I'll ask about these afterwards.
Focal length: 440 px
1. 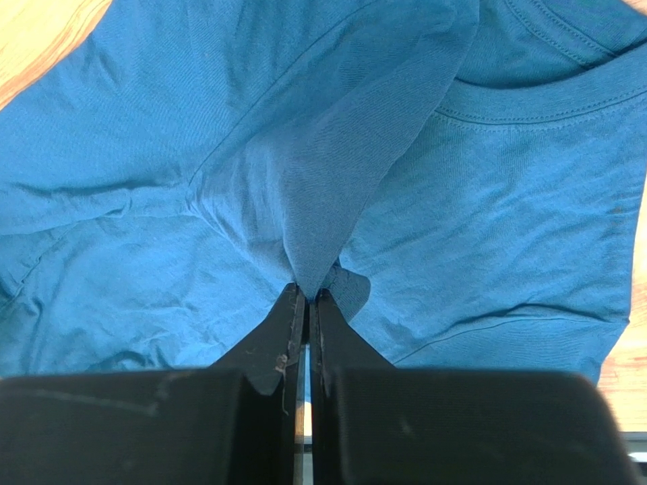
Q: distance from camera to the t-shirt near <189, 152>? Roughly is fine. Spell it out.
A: two hundred eighty-one millimetres
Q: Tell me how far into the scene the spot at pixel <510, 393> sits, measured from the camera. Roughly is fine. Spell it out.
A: thirty-three millimetres
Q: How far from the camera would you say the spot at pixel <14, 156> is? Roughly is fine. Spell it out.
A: three hundred eighteen millimetres
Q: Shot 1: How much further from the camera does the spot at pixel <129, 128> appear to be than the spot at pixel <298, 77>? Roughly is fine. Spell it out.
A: forty-eight millimetres
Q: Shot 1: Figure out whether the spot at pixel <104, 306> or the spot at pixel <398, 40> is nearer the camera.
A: the spot at pixel <398, 40>
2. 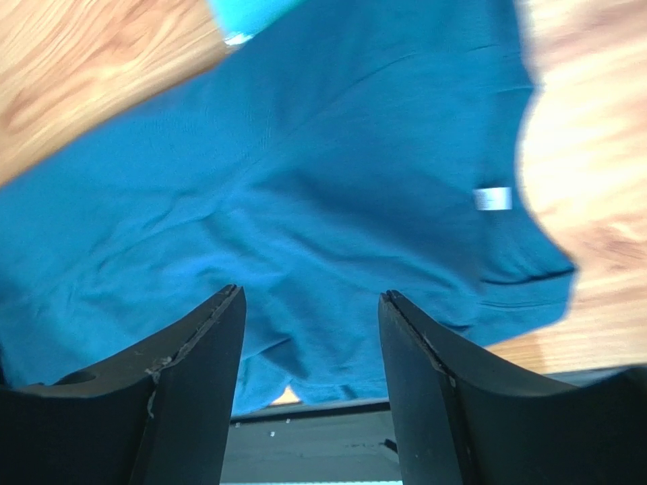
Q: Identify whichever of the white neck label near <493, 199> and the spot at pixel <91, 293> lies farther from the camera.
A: the spot at pixel <91, 293>
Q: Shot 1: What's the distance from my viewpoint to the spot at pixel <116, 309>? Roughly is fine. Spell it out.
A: three hundred ninety-six millimetres
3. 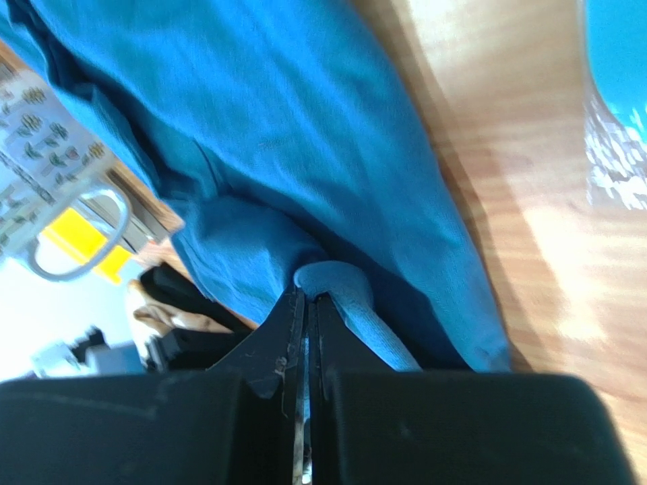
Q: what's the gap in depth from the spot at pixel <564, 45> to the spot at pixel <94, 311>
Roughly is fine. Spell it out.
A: seven hundred fourteen millimetres
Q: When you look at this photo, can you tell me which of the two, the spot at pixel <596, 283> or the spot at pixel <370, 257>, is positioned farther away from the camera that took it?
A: the spot at pixel <370, 257>
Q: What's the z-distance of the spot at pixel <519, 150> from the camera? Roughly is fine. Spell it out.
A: one hundred nineteen millimetres
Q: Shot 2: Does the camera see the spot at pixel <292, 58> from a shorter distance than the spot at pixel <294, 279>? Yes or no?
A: yes
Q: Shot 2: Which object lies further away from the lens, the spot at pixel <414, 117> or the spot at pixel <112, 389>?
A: the spot at pixel <414, 117>
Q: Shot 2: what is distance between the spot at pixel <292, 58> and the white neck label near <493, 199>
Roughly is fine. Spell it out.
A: one hundred fifty-six millimetres
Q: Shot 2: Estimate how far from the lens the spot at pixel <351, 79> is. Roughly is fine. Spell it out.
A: two hundred sixty-three millimetres
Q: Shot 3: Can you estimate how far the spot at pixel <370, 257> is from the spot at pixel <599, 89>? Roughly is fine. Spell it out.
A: ninety-five millimetres
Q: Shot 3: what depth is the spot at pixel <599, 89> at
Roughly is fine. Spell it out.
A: ninety-five millimetres
